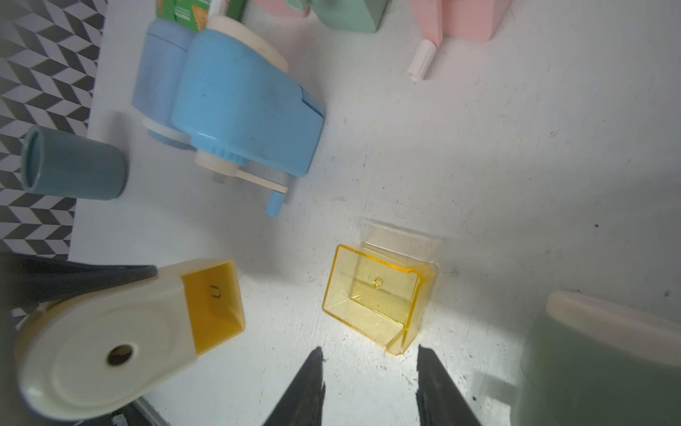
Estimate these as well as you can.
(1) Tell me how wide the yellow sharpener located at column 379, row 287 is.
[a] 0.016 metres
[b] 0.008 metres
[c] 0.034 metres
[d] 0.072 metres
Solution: [d] 0.072 metres
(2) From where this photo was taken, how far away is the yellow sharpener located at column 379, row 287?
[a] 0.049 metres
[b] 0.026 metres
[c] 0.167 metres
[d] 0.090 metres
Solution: [c] 0.167 metres
